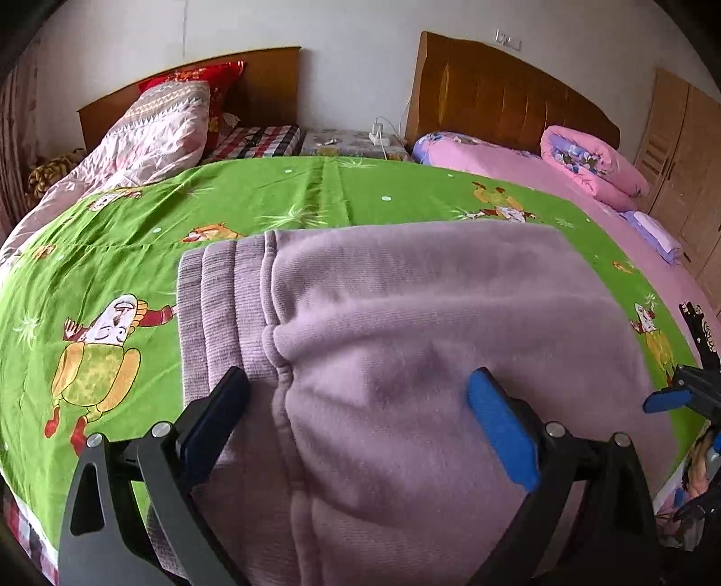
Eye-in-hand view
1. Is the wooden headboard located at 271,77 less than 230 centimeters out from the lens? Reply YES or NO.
YES
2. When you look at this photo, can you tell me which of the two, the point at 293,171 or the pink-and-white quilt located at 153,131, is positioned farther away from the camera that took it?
the pink-and-white quilt located at 153,131
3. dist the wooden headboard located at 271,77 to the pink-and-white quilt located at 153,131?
73.7 centimeters
